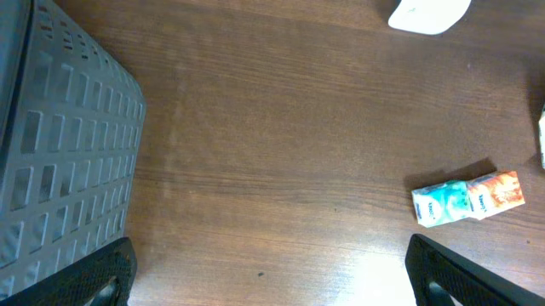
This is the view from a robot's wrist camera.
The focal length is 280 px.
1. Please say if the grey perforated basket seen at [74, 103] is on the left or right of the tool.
Left for the grey perforated basket seen at [74, 103].
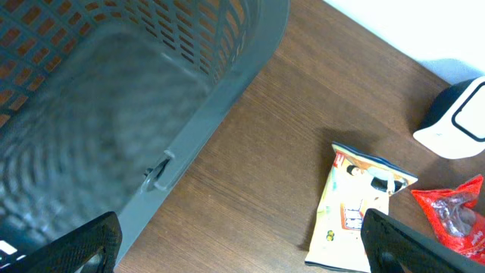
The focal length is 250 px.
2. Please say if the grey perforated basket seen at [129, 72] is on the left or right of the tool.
Left for the grey perforated basket seen at [129, 72].
